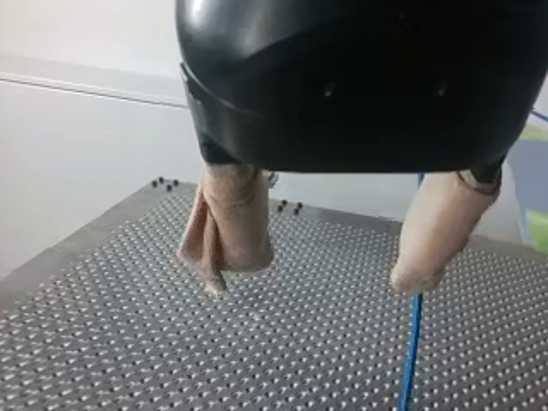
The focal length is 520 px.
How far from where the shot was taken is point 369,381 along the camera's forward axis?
0.530 metres

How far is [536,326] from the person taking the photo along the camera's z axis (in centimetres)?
64.4

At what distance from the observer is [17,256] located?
1811mm

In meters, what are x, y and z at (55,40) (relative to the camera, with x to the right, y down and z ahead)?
(-0.668, -0.507, 1.670)

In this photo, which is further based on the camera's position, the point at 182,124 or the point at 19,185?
the point at 19,185

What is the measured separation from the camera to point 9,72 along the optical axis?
1.569 metres

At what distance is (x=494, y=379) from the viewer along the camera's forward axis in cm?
54.6

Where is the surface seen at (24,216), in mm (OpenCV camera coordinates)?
(-798, 37, 1737)

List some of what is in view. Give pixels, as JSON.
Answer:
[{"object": "cable", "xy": [411, 360]}]

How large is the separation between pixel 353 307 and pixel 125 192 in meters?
1.096

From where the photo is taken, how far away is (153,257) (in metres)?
0.733

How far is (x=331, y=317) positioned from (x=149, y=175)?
1.037 metres

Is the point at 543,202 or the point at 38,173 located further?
the point at 38,173

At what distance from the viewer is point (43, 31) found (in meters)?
1.669

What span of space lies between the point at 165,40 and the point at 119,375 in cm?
125.7

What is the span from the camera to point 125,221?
82.9 cm

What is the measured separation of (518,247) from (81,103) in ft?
3.992
